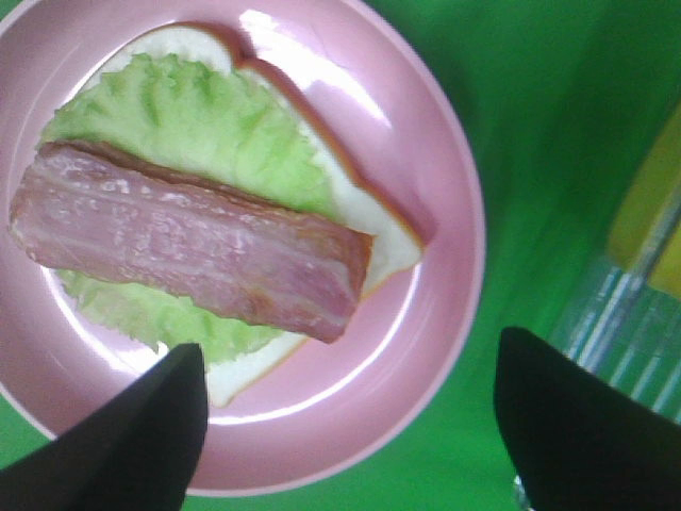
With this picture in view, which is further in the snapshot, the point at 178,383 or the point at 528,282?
the point at 528,282

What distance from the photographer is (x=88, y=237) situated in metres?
0.203

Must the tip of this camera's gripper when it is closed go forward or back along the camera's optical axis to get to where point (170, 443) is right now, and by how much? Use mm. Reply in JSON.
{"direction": "back", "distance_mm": 22}

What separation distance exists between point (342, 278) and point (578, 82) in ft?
0.385

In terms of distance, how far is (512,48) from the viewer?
0.203 meters

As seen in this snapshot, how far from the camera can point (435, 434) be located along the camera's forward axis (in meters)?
0.245

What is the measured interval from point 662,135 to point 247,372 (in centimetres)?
18.4

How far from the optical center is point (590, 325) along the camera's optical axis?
0.744 ft

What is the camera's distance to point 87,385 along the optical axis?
23.6 centimetres

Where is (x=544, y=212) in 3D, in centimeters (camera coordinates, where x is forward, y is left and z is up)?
(21.6, -8.2, 1.0)

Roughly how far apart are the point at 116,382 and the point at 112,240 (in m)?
0.076

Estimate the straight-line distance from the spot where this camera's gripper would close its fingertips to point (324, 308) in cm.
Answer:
6.6

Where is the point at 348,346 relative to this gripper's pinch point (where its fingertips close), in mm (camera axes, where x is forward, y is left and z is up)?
(114, -3, -17)

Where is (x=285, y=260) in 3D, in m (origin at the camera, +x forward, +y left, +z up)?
(0.189, 0.020, -0.008)

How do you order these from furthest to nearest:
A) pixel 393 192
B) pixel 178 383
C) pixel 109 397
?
pixel 109 397
pixel 393 192
pixel 178 383

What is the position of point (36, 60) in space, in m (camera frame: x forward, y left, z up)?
(0.201, 0.114, 0.066)

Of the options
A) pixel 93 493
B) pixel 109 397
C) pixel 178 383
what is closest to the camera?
pixel 93 493

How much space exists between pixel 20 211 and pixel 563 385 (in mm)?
194

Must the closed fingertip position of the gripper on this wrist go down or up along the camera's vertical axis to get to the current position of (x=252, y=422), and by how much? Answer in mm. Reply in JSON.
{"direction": "down", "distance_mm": 51}

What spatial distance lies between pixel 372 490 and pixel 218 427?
0.080 meters

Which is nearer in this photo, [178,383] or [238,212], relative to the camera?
[178,383]

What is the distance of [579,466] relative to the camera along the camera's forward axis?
8.4cm

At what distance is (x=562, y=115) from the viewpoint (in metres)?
0.207

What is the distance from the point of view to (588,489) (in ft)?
0.267

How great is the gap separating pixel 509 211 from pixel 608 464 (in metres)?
0.151

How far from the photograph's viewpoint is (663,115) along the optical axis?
204mm

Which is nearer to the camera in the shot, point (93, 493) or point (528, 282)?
point (93, 493)
